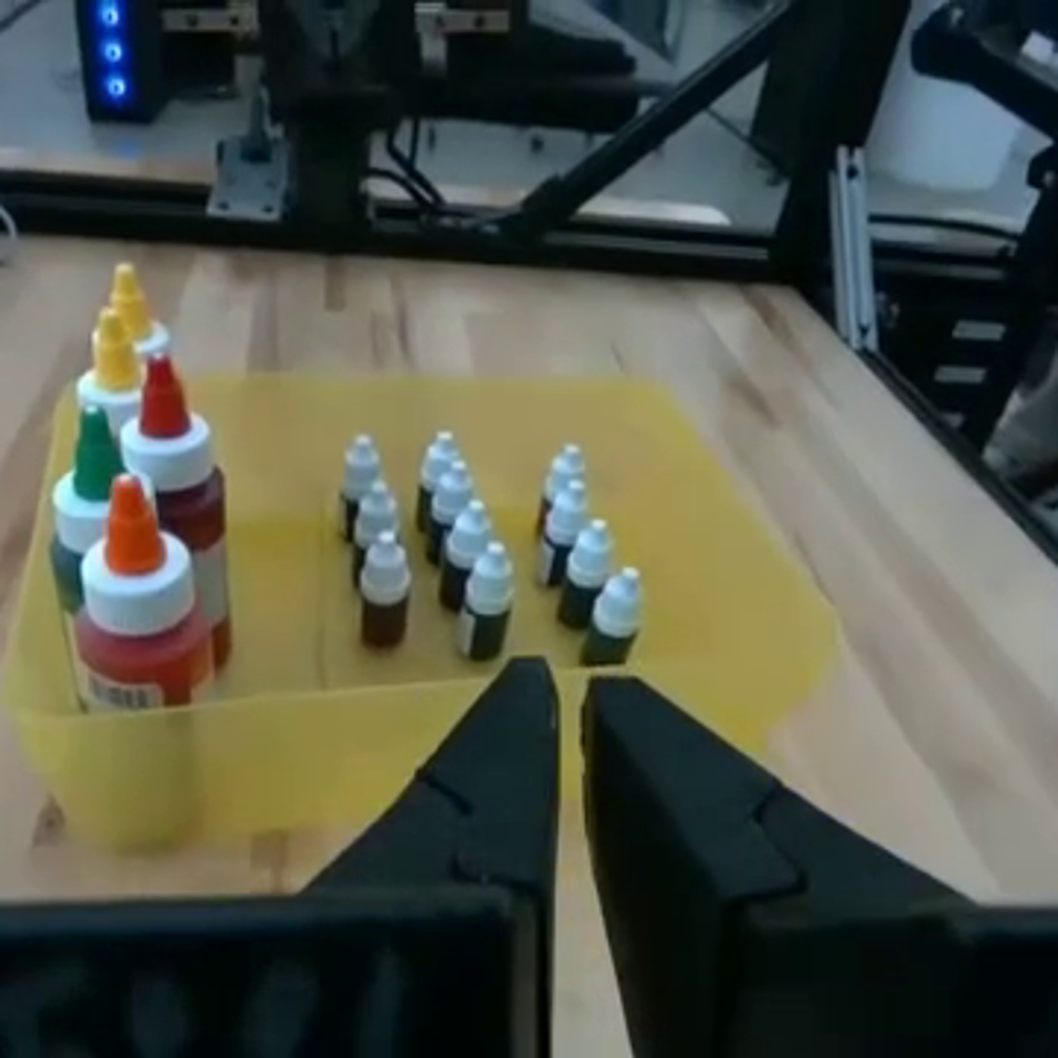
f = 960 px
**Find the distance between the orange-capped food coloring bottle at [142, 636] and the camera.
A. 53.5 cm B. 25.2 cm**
B

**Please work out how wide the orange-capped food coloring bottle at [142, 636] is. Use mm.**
27 mm

